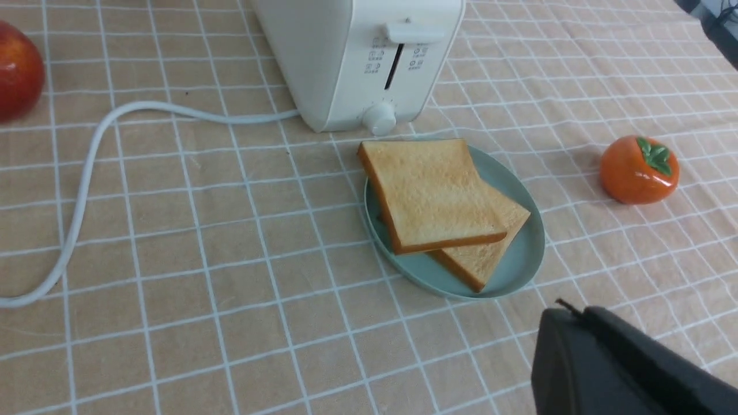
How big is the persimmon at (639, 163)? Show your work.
Real size ≈ 7.4 cm
Endpoints: (639, 136), (639, 204)
Apparent size = 204 - 136 = 68 px
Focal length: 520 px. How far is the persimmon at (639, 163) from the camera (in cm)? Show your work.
Depth = focal length × real size / apparent size = 520 × 7.4 / 68 = 56.6 cm
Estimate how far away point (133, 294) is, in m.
0.371
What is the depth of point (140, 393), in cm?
33.9
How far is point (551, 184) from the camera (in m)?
0.592
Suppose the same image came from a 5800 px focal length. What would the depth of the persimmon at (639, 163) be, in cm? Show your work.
Depth = focal length × real size / apparent size = 5800 × 7.4 / 68 = 631.2 cm
